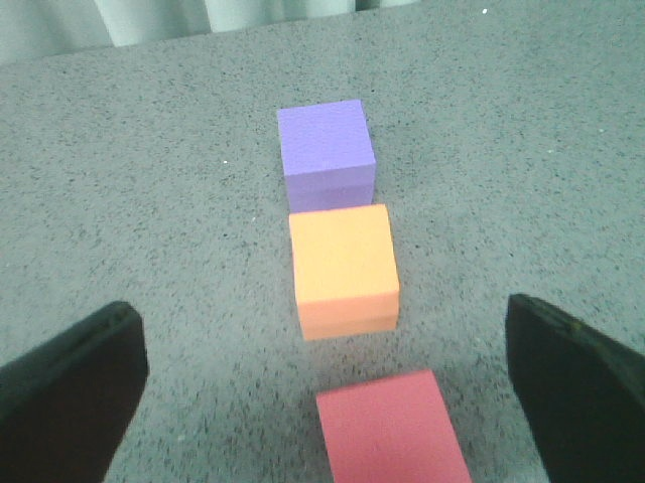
Q: From where this photo was taken, how far away is the point at <170, 150>?
A: about 41.3 cm
Q: Is the point at <571, 170> nearer than 89 cm to the camera or not? Return a boolean.
A: true
Q: distance from camera to the point at <110, 295>?
A: about 34.3 cm
